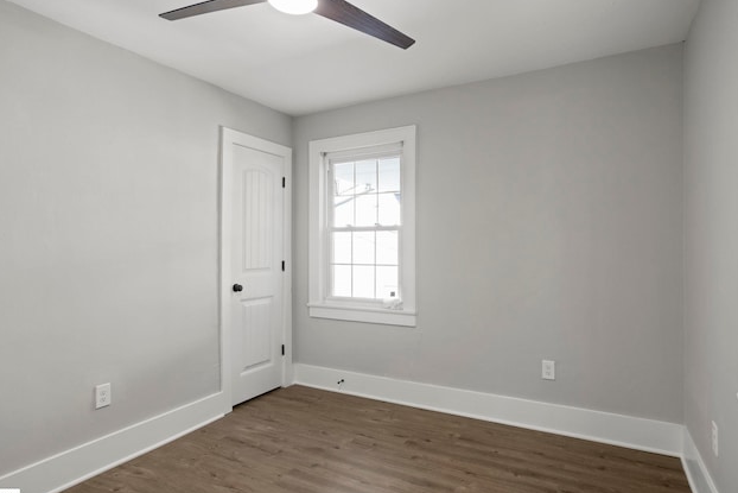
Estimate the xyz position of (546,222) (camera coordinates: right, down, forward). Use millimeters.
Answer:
(1253, -168, 3137)

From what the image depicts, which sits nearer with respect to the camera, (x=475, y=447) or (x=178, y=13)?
(x=178, y=13)

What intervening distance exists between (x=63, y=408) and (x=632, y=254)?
3.53 metres

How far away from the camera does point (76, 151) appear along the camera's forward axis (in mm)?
2526

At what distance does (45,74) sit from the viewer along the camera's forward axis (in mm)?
2390

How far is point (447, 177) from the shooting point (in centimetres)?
352

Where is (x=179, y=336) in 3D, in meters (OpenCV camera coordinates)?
(-1.35, 0.64, 3.14)

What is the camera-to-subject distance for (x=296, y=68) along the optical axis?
3.15 metres

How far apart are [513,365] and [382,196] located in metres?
1.74

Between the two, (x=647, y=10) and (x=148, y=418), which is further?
(x=148, y=418)

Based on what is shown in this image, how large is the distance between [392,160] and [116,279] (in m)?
2.30

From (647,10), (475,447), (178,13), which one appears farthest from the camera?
(475,447)

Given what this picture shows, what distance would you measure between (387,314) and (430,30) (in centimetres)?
219

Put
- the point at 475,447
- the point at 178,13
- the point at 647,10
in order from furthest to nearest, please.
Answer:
the point at 475,447
the point at 647,10
the point at 178,13

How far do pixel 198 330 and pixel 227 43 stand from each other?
200 cm

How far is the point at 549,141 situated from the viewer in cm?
314

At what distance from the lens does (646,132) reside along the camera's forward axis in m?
2.84

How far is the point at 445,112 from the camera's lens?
3528 mm

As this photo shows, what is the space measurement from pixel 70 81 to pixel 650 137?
351 centimetres

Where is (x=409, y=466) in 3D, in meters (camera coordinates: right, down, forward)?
(0.24, 1.30, 2.62)

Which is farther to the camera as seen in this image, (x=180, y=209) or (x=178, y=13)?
(x=180, y=209)

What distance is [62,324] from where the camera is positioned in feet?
8.03

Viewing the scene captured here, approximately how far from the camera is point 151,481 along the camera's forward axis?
245cm
